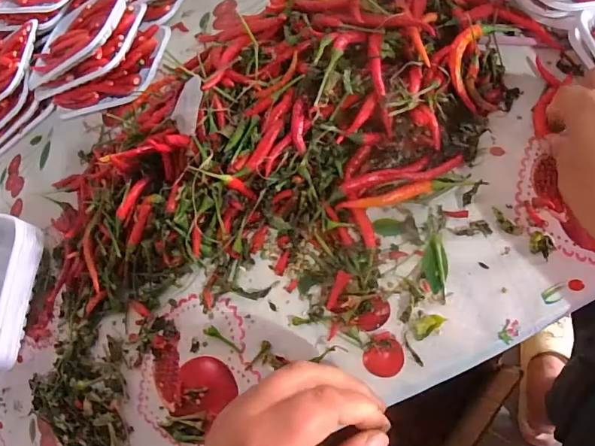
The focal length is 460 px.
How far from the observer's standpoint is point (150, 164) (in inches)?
13.54

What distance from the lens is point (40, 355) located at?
0.36 metres

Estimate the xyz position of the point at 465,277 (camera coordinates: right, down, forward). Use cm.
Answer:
(10.2, 3.2, 26.8)

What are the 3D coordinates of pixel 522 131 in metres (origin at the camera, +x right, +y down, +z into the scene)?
(0.152, -0.070, 0.291)

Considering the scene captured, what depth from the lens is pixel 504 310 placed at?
0.832 ft

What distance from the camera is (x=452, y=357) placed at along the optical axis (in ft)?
0.83

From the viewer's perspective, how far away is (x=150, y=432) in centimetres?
29.7

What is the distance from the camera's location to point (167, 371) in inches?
12.19

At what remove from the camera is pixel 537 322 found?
0.807 ft

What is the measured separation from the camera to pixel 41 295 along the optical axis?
0.38 m

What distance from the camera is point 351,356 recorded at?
27.2 centimetres

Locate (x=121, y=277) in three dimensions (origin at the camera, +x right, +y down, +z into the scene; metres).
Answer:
(-0.139, 0.037, 0.343)
